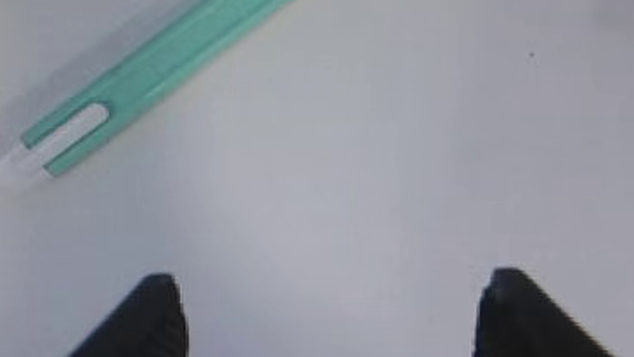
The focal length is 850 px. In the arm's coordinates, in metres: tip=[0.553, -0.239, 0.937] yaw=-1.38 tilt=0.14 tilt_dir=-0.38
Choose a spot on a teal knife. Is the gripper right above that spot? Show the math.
Teal knife: pixel (184, 47)
Spot straight below the gripper: (281, 57)
Gap right in the image ≈ -0.028 m
Gap up in the image ≈ 0.005 m
Image right, in the arm's axes = (cos(yaw), sin(yaw)) = (cos(-1.38), sin(-1.38)) = (0.190, -0.982)
Image up, in the arm's axes = (-sin(yaw), cos(yaw)) = (0.982, 0.190)
Move = gap right × image right + gap up × image up = -0.028 × (0.190, -0.982) + 0.005 × (0.982, 0.190) = (0.000, 0.028) m
Goal = tip + move = (0.553, -0.239) + (0.000, 0.028) = (0.553, -0.211) m
Distance to move = √(0.000² + 0.028²) = 0.028 m
Lined up (within 0.02 m)? 0.028 ≥ 0.02, so no
